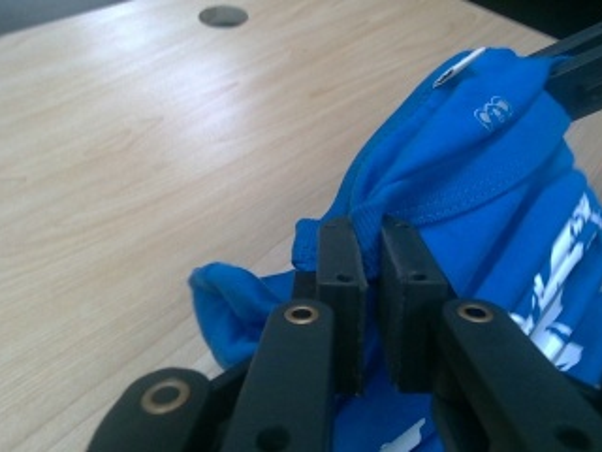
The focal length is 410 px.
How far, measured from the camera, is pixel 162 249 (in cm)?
23.8

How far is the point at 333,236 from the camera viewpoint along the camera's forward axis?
99 millimetres

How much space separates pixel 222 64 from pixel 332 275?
1.066 ft

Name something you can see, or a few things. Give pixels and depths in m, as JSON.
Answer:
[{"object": "blue shirt", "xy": [488, 179], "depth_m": 0.119}]

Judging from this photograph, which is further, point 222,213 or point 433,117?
point 222,213

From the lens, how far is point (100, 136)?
0.963ft

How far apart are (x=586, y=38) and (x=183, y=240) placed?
21.9 cm

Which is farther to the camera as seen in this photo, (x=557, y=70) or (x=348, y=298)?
(x=557, y=70)

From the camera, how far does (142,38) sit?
37.7cm

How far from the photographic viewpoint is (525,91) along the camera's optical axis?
0.133 meters

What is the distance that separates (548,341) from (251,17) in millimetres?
405

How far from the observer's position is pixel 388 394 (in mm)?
94

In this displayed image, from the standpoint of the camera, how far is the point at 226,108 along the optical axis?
0.322 meters

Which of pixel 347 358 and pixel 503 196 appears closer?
pixel 347 358

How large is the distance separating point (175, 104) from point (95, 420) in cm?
22.8

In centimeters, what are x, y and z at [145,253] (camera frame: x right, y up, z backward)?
(-8.8, -1.6, -23.5)

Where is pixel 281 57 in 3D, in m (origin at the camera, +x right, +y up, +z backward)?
(-0.018, 0.154, -0.371)

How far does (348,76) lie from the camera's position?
359 mm
